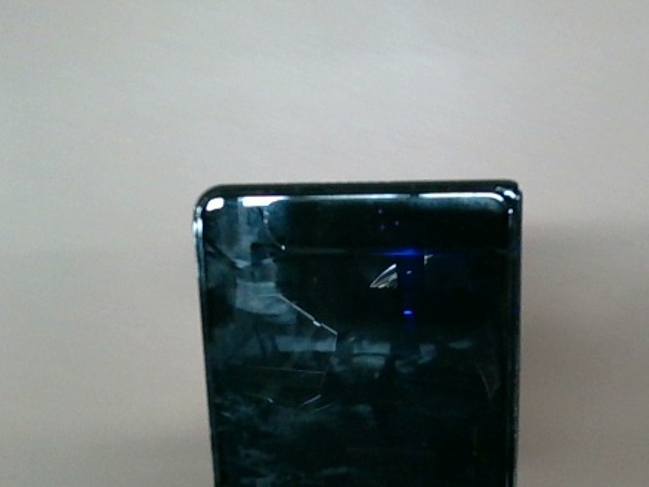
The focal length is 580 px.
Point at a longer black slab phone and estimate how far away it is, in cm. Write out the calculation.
Pixel: (359, 302)
Endpoints: (212, 426), (515, 423)
Apparent size = √((515 - 212)² + (426 - 423)²) = 303 px
Actual size ≈ 7.4 cm
Distance = focal length · actual size / apparent size = 580 · 7.4 / 303 = 14.2 cm
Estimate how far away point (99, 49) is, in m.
0.258
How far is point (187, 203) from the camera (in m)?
0.276
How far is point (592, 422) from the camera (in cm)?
30.6
